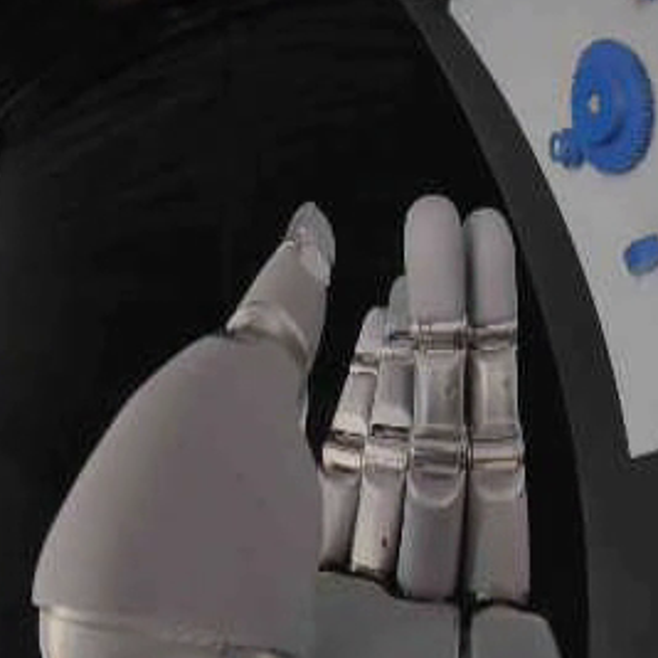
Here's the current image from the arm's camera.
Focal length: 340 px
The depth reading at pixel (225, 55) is 105.9 cm.
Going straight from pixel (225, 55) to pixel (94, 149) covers 55.4 cm.
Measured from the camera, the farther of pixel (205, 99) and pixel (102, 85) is pixel (102, 85).
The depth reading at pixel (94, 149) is 99.0 cm.
